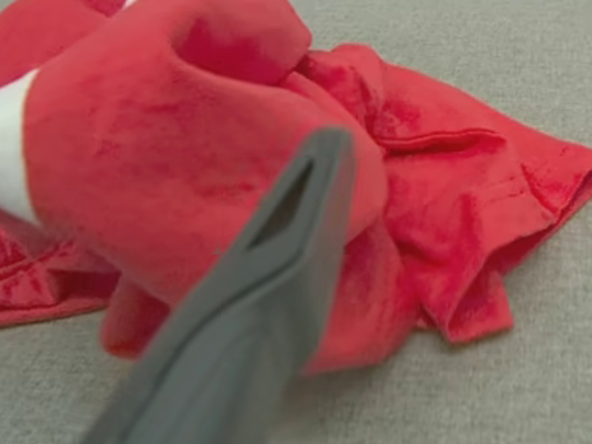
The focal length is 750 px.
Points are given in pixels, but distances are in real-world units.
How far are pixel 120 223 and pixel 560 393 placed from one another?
113 mm

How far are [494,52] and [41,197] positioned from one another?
232 millimetres

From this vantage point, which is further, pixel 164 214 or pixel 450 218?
pixel 450 218

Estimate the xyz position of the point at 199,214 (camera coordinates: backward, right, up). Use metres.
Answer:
(-0.154, -0.018, 0.002)

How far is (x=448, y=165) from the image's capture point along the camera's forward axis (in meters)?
0.233

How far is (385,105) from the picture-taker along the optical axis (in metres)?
0.250

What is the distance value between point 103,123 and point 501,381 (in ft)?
0.381

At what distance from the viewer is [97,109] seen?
0.467ft

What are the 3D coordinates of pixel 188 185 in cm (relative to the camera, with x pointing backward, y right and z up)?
(-15.3, -2.0, 0.7)

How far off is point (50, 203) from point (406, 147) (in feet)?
0.418

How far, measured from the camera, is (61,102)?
142 millimetres

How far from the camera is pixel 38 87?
0.144m

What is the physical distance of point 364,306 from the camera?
0.190m

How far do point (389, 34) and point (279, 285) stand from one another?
0.962 feet

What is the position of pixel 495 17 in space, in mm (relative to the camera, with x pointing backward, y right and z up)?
(-355, 97, 102)

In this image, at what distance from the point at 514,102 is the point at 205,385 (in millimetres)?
239

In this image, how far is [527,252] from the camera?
8.44 inches

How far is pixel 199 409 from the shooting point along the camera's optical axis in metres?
0.074

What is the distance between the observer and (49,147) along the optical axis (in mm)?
141
